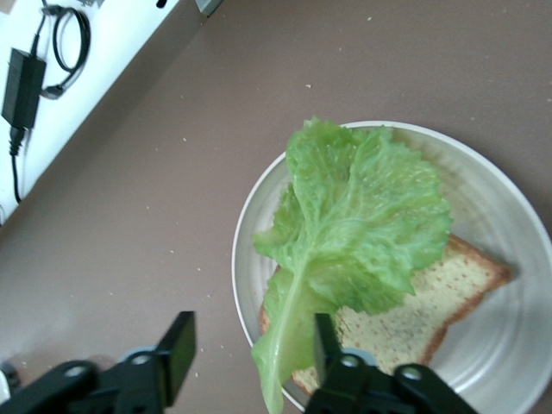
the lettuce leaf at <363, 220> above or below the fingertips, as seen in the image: above
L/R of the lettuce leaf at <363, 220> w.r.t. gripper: right
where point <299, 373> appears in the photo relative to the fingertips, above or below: below
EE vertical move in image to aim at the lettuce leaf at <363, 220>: up
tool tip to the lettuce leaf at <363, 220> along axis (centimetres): 3.0
